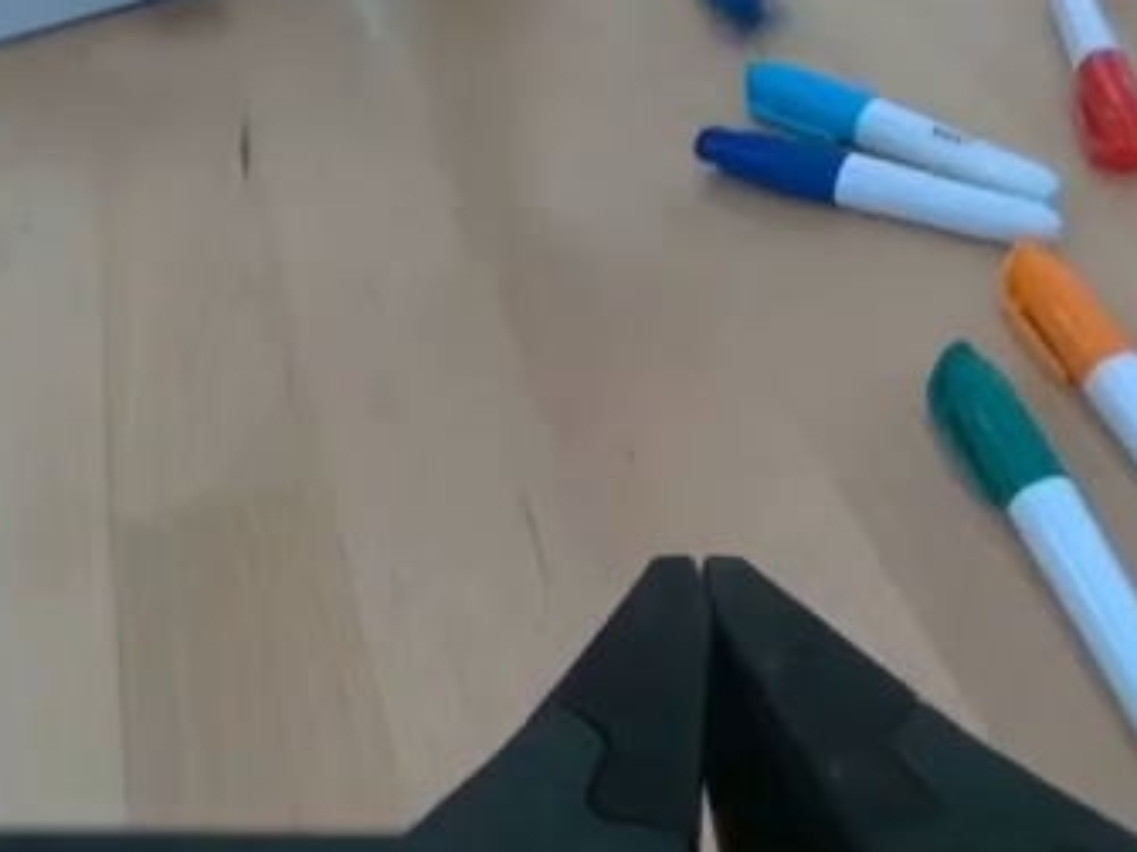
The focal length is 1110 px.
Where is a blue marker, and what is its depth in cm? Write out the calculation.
Location: (806, 168)
Edge pixels: (697, 141), (1056, 231)
Apparent size = sqrt((1056 - 697)**2 + (231 - 141)**2) = 370 px
Real size ~ 8.7 cm
Depth = focal length * real size / apparent size = 1110 * 8.7 / 370 = 26.1 cm
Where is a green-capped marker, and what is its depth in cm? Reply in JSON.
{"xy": [982, 415], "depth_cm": 21.1}
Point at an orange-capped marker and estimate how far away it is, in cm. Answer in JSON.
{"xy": [1064, 324], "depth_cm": 22.5}
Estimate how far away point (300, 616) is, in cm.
21.3
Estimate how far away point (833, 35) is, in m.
0.317
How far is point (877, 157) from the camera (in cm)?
27.5
